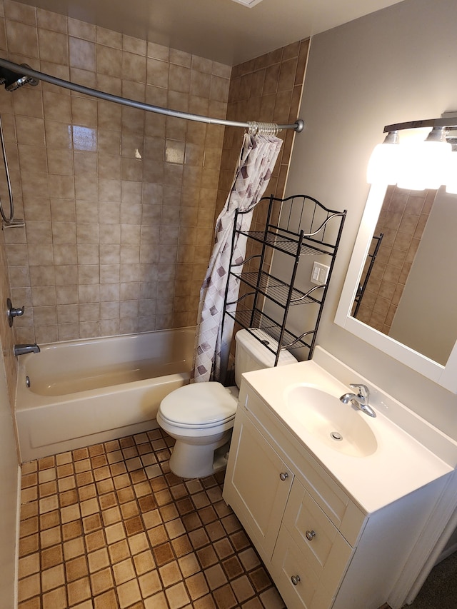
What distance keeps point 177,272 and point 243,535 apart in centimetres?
179

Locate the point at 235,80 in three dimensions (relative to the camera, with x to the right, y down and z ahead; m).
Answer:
(0.04, -1.49, 2.27)

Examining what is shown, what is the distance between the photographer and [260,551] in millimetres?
1523

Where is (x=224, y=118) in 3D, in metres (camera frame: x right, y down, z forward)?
(-0.03, -1.31, 2.41)

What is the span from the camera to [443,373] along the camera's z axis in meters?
1.18

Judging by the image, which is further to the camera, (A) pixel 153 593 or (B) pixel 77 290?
(B) pixel 77 290

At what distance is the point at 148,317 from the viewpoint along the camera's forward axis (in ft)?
8.98

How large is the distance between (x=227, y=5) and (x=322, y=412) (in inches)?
70.7

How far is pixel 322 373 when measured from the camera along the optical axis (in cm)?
166

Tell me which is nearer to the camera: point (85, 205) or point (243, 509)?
point (243, 509)

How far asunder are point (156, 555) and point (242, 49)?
265 cm

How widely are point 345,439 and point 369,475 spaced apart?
1.07 feet

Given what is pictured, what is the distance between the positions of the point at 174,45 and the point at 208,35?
0.35m

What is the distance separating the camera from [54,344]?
95.7 inches

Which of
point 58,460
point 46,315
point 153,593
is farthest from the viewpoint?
point 46,315

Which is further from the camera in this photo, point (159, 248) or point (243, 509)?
point (159, 248)

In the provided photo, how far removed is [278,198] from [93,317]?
5.16 feet

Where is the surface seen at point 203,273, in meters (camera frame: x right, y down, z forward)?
(-0.21, -0.26, 2.80)

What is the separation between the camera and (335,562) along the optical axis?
1.10m

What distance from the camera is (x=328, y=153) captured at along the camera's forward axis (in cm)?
160

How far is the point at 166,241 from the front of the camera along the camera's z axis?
2.57 metres

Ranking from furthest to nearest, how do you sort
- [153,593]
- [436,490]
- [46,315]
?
[46,315], [153,593], [436,490]

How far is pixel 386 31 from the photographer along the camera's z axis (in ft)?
4.27
